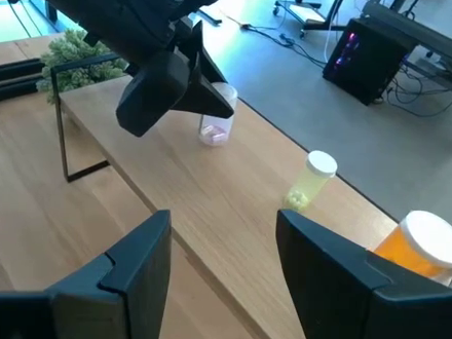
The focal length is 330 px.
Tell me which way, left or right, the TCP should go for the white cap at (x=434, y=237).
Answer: Right.
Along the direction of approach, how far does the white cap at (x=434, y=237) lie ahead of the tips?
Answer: 11.1 cm.
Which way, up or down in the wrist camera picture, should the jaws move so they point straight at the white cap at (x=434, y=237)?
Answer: Down.
